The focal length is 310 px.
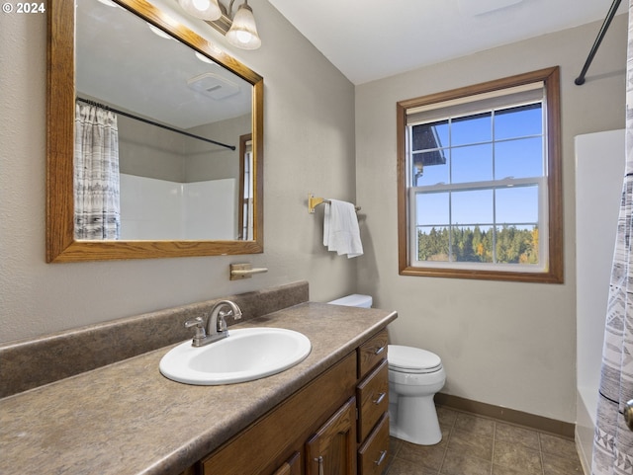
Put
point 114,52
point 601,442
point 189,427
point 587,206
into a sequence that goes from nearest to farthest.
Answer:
1. point 189,427
2. point 601,442
3. point 114,52
4. point 587,206

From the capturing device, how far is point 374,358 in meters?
1.37

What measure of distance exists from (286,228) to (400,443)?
1426 millimetres

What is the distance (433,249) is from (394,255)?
29cm

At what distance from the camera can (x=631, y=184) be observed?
0.71m

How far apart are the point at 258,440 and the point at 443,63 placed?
2518mm

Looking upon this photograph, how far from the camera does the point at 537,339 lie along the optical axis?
1960mm

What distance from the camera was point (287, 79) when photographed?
1.79 meters

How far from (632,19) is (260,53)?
1400 mm

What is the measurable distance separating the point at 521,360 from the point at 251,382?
1.94 m

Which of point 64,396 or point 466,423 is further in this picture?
point 466,423

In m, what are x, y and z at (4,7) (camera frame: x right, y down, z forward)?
(-0.78, -0.58, 0.79)

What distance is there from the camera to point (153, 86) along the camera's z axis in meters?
1.14

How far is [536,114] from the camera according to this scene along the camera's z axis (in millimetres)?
2070

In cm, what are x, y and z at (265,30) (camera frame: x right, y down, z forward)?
(-27, -108, 164)

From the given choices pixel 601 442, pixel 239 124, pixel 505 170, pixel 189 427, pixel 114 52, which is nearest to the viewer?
pixel 189 427

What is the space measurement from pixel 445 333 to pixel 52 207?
226 cm

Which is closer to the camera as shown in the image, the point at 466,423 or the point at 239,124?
the point at 239,124

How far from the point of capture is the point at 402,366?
1848 mm

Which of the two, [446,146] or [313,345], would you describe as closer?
[313,345]

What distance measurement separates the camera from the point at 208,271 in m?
1.31

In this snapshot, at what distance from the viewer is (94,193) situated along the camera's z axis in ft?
3.11

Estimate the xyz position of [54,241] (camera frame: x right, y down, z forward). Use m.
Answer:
(-0.71, 0.01, 0.85)
